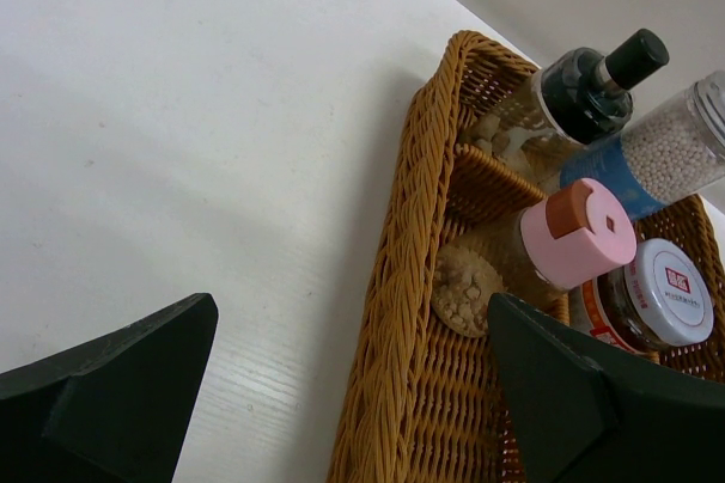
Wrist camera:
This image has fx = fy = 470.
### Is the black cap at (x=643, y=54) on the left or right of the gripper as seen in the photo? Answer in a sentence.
Relative to the end effector, the black cap at (x=643, y=54) falls on the right.

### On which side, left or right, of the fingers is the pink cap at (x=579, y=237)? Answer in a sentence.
To line up with the pink cap at (x=579, y=237), the gripper must shift right.

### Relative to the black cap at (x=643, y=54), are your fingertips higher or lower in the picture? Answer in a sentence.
The fingertips are lower in the picture.

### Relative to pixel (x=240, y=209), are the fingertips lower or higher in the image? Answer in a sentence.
In the image, the fingertips appear lower than pixel (x=240, y=209).

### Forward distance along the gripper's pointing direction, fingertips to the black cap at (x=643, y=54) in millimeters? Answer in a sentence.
The forward distance from the fingertips along the approach axis to the black cap at (x=643, y=54) is 162 mm.

